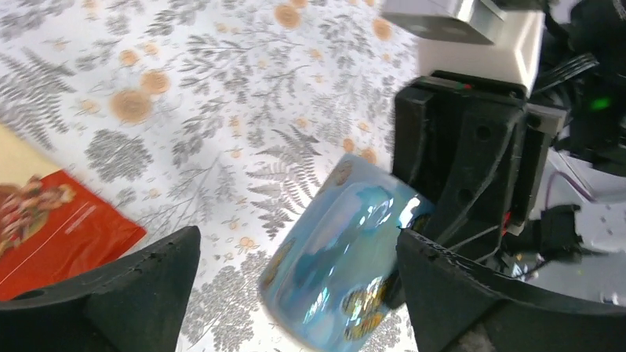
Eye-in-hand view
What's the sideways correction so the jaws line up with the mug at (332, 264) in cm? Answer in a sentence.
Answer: To be in line with the mug at (332, 264), the fingertips should slide 2.0 centimeters right.
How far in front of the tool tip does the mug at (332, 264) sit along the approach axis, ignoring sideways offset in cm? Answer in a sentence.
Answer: Moving straight along its axis, the tool tip reaches the level of the mug at (332, 264) after 1.0 centimeters.
